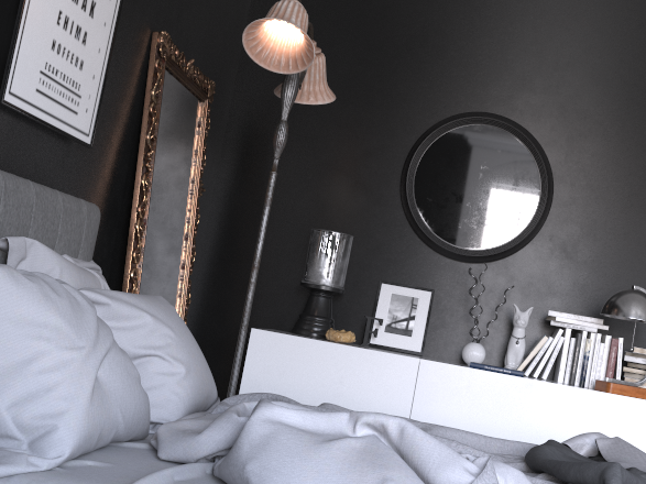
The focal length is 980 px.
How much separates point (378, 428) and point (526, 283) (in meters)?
3.53

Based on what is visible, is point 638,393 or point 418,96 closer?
point 638,393

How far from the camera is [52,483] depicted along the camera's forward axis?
2149 mm

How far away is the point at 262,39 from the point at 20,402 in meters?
2.37

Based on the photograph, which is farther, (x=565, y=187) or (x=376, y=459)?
(x=565, y=187)

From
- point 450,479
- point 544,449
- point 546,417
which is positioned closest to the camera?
point 450,479

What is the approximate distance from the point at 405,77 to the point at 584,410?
2300 millimetres

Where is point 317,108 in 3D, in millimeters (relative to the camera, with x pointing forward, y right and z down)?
(6053, -32, -828)

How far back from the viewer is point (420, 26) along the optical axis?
6015mm

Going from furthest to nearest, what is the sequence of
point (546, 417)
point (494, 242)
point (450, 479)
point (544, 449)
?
point (494, 242) → point (546, 417) → point (544, 449) → point (450, 479)

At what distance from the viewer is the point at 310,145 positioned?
19.8 ft

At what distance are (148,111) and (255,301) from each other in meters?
1.78

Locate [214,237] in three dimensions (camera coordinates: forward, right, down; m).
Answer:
(6.06, -0.67, -0.03)

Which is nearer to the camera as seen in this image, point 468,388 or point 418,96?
point 468,388

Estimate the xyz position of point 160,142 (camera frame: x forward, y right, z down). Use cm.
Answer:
(476, -78, -48)

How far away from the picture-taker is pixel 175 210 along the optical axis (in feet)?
16.8

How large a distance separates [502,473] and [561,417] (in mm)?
2839

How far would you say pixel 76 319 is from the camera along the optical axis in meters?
2.51

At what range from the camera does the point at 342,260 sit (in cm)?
569

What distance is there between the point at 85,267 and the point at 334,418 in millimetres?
1450

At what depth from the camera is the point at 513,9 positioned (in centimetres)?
595

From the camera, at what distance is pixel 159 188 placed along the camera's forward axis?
4.81 meters

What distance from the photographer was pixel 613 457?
3306 mm
